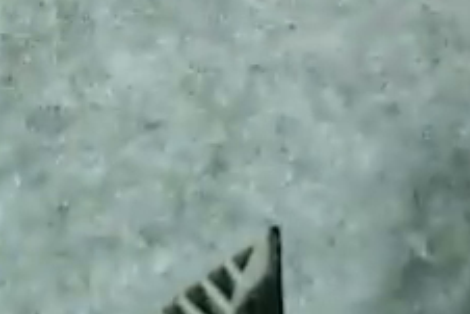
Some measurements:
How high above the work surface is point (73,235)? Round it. Point (73,235) is 0 cm above the work surface.
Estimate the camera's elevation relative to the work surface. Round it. The lens's height over the work surface is 15 cm.
